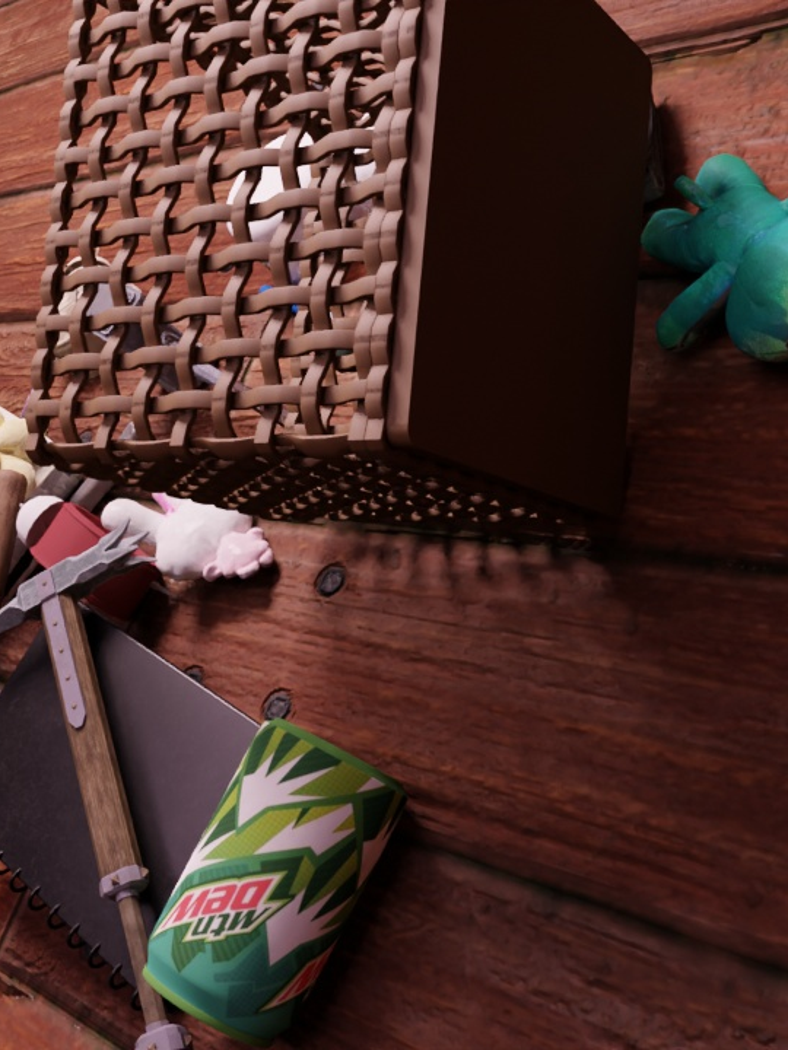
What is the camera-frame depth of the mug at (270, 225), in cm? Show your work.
Edges: (375, 165), (259, 289)
Actual size parallel to the image plane ≈ 12.2 cm
Apparent size = √((375 − 259)² + (289 − 165)²) = 170 px
Focal length ≈ 1340 px
Distance from the camera = focal length × actual size ÷ apparent size = 1340 × 12.2 ÷ 170 = 96.2 cm
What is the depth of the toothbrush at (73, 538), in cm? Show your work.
Edges: (34, 493), (150, 589)
Actual size parallel to the image plane ≈ 11.5 cm
Apparent size = √((150 − 34)² + (589 − 493)²) = 151 px
Distance from the camera = focal length × actual size ÷ apparent size = 1340 × 11.5 ÷ 151 = 102.1 cm
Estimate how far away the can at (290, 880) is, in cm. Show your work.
Edges: (342, 750), (199, 1019)
Actual size parallel to the image plane ≈ 15.3 cm
Apparent size = √((342 − 199)² + (1019 − 750)²) = 305 px
Distance from the camera = focal length × actual size ÷ apparent size = 1340 × 15.3 ÷ 305 = 67.2 cm
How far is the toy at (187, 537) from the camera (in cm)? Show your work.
Edges: (100, 516), (274, 559)
Actual size parallel to the image plane ≈ 11.7 cm
Apparent size = √((274 − 100)² + (559 − 516)²) = 179 px
Distance from the camera = focal length × actual size ÷ apparent size = 1340 × 11.7 ÷ 179 = 87.6 cm
